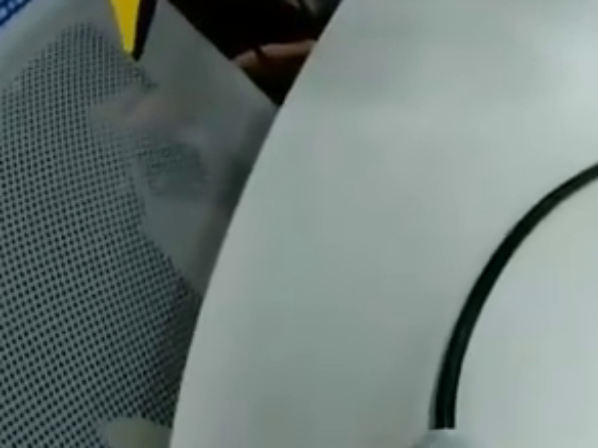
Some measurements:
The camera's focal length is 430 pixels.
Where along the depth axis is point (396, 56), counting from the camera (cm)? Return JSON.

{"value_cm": 27.7}

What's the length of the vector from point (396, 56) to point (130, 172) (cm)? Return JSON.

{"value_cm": 18.4}

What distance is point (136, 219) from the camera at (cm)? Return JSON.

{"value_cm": 22.9}

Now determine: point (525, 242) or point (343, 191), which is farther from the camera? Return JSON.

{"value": "point (343, 191)"}

